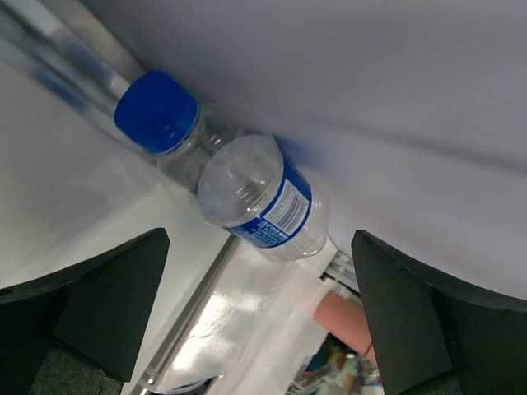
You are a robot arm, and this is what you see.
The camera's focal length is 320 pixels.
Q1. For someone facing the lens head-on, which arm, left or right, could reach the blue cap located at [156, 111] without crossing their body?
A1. right

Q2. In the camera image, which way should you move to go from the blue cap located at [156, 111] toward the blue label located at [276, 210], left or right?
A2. right

